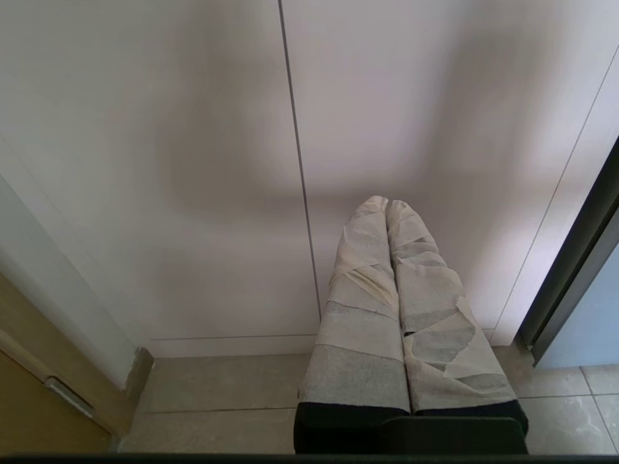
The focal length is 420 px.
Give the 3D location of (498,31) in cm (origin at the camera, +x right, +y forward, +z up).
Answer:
(25.1, 53.7, 26.7)

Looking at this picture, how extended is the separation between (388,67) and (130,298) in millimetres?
770

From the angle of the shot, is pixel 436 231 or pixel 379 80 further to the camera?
pixel 436 231

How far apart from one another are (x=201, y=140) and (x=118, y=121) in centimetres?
12.0

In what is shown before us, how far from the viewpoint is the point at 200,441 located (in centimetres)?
108.9

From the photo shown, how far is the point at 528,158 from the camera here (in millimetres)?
687

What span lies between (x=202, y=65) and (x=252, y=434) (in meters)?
0.895

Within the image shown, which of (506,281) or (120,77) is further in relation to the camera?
(506,281)

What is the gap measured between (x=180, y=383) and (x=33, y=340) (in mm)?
488

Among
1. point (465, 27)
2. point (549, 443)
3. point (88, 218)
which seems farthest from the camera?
point (549, 443)

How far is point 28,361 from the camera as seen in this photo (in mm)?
793

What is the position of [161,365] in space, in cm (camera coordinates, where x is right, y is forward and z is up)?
(-42.1, 123.6, -38.1)

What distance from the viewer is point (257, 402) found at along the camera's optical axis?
1135mm

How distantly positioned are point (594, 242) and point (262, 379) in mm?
887

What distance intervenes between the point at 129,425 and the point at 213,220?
0.667 m

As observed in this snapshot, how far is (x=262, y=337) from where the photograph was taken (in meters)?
1.145

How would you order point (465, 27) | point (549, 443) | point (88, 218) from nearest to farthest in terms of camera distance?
point (465, 27) < point (88, 218) < point (549, 443)

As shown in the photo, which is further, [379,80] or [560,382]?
[560,382]

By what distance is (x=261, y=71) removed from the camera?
0.591 meters

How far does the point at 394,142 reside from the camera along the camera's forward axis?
673mm

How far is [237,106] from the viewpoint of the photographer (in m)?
0.633

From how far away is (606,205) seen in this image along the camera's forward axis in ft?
2.413

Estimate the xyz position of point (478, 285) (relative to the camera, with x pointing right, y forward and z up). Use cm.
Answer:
(39.9, 95.6, -12.6)
